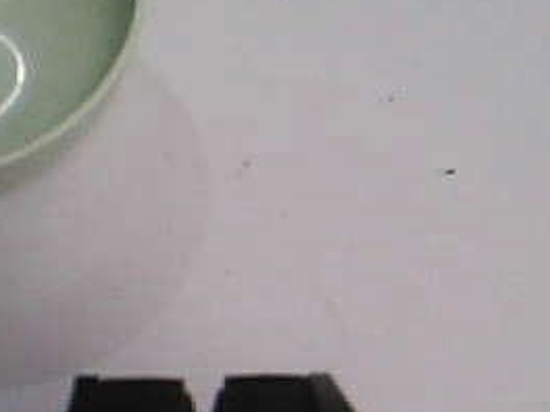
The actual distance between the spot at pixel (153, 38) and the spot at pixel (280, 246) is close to 9.2 centimeters.
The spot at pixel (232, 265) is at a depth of 33.6 centimeters.
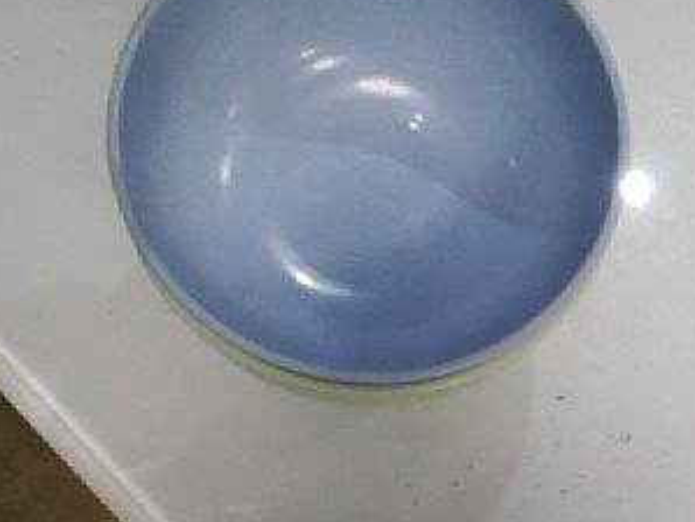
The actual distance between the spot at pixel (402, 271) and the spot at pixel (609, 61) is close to 8.7 centimeters.
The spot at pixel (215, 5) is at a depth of 32.6 centimeters.
